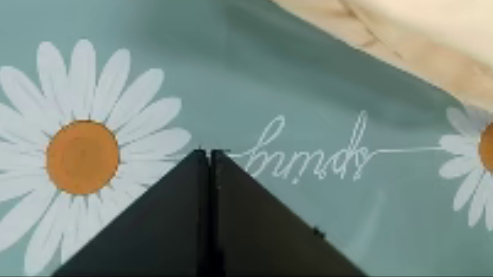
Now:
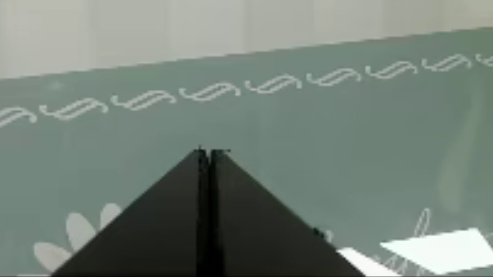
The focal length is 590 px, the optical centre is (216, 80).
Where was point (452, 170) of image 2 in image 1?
[384, 79]
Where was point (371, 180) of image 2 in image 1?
[319, 73]
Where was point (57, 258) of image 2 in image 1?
[20, 87]
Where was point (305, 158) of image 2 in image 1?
[265, 37]
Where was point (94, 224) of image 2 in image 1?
[64, 57]
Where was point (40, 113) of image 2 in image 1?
out of view
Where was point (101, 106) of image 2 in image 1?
out of view
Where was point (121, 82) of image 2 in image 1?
out of view
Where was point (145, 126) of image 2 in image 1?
out of view
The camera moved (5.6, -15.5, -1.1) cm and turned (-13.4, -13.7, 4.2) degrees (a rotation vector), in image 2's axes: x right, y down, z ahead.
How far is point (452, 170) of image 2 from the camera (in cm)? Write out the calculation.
In image 1: (384, 79)
Lens distortion: small
Without the rotation = (384, 79) rotated by (13.4, 13.7, -4.2) degrees = (554, -90)
Shift in y = -90 - 170 = -260 px
Pixels from centre = -90 - 80 = -170 px
Depth = (focal length * move down - pixels from centre * move ahead) / shift = (590 * (-15.5) - (-170) * (-1.1)) / (-260) = (-9145 - 187) / (-260) = -9332 / (-260) = 35.9 cm
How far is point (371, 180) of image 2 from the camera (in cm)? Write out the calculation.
In image 1: (319, 73)
Lens distortion: small
Without the rotation = (319, 73) rotated by (13.4, 13.7, -4.2) degrees = (474, -89)
Shift in y = -89 - 180 = -269 px
Pixels from centre = -89 - 80 = -169 px
Depth = (focal length * move down - pixels from centre * move ahead) / shift = (590 * (-15.5) - (-169) * (-1.1)) / (-269) = (-9145 - 185.9) / (-269) = -9330.9 / (-269) = 34.7 cm
